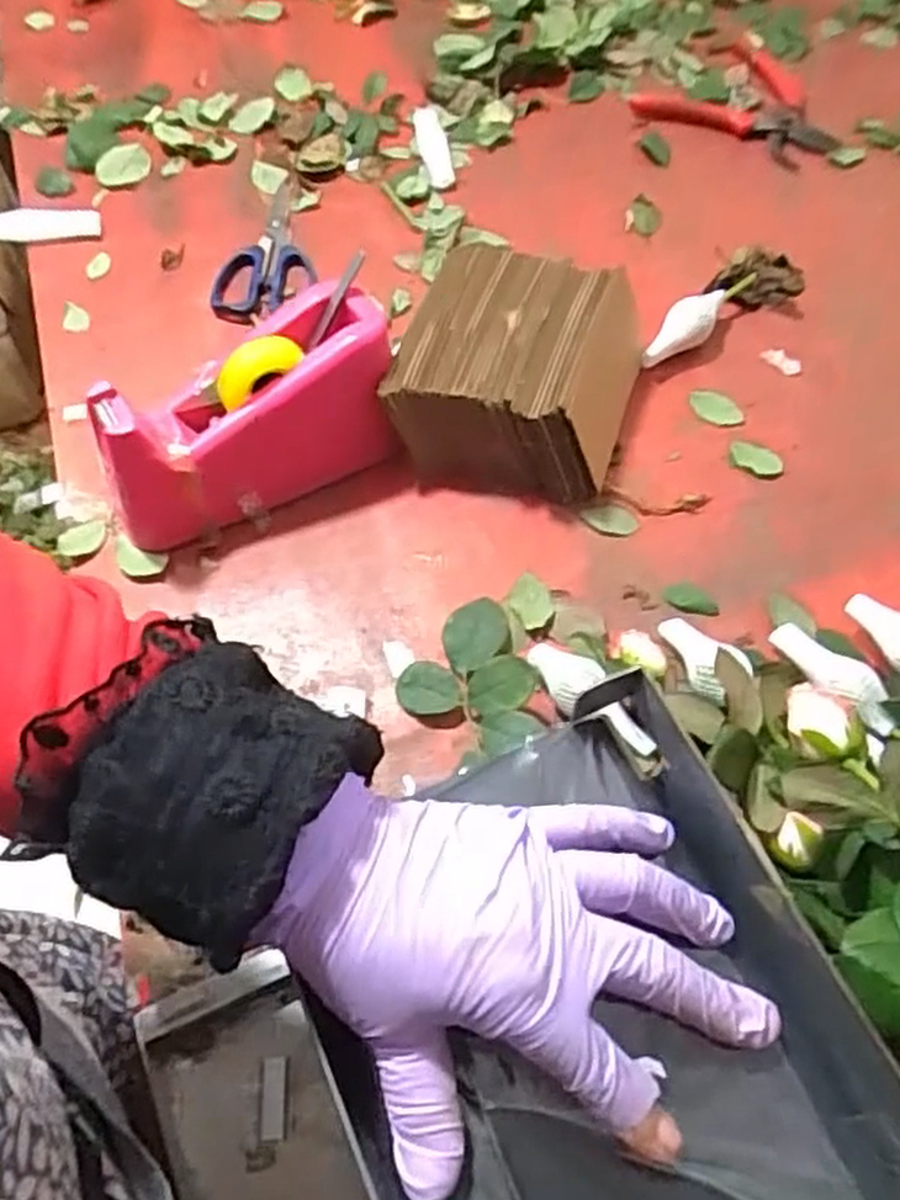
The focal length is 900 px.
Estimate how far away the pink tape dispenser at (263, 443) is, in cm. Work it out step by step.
Edge pixels: (106, 477), (389, 347)
True size across the line of sight ≈ 20.3 cm
Apparent size = √((389 − 106)² + (477 − 347)²) = 311 px
Depth = focal length × true size ÷ apparent size = 900 × 20.3 ÷ 311 = 58.7 cm
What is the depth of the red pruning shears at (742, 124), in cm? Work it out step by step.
Edge pixels: (639, 92), (831, 155)
True size across the line of sight ≈ 18.3 cm
Apparent size = √((831 − 639)² + (155 − 92)²) = 202 px
Depth = focal length × true size ÷ apparent size = 900 × 18.3 ÷ 202 = 81.5 cm
